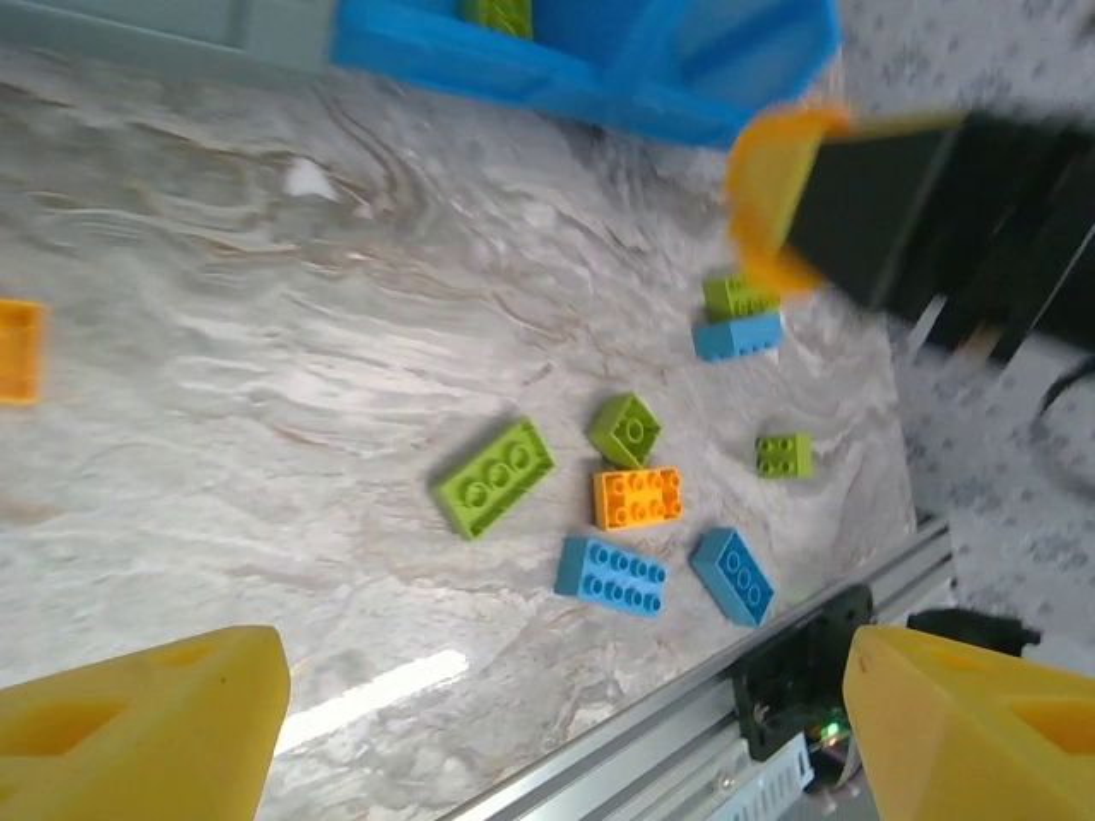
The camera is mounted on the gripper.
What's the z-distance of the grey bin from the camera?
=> Maybe 23 centimetres.
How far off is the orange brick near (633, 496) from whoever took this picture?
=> Estimated at 38 centimetres.
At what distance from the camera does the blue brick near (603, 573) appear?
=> I'd estimate 36 centimetres.
